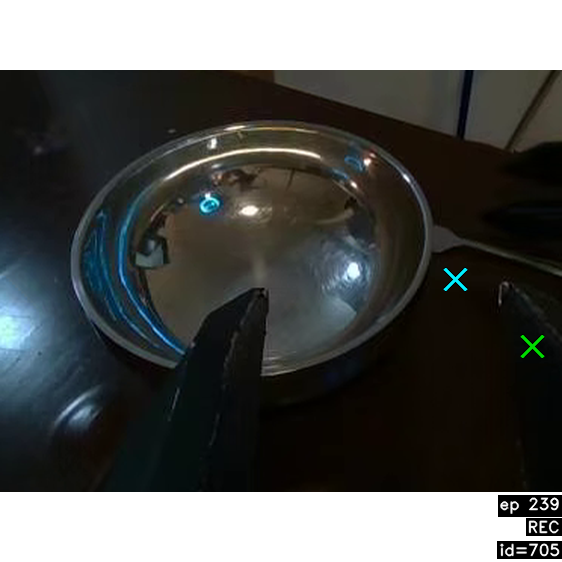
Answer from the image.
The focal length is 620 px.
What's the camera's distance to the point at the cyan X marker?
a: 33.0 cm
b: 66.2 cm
a
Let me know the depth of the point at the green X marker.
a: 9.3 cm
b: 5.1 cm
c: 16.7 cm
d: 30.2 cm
a
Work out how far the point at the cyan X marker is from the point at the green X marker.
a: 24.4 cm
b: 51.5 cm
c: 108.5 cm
a
